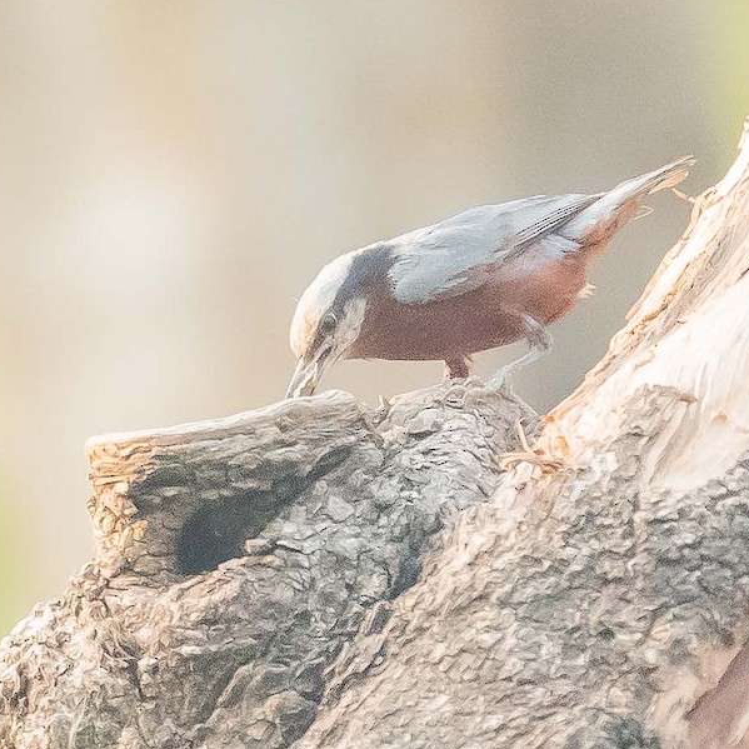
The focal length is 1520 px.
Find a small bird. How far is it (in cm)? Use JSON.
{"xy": [465, 283], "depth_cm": 40.8}
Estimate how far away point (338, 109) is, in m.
0.463
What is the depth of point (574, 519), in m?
0.282
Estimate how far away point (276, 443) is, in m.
0.292
